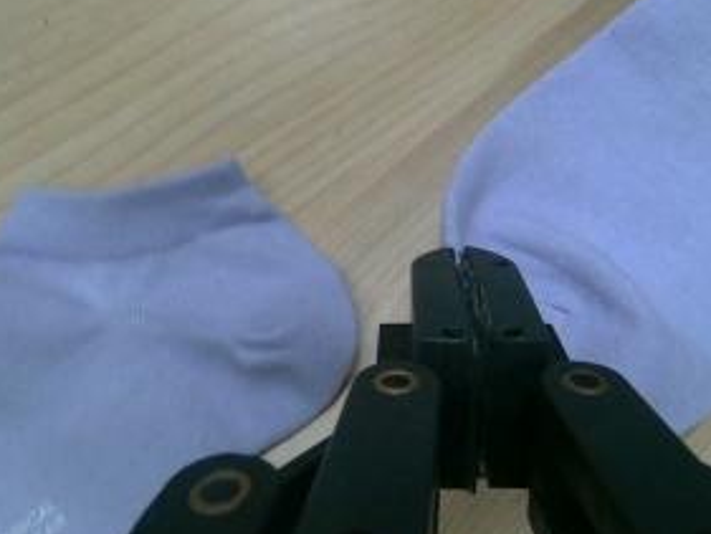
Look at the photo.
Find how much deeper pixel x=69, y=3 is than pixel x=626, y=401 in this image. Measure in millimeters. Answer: 118 mm
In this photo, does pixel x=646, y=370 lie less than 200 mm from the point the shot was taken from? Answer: Yep
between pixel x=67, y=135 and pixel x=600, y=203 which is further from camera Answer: Pixel x=67, y=135
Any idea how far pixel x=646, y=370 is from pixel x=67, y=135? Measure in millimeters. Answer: 162 mm
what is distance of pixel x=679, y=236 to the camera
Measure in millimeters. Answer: 129 mm
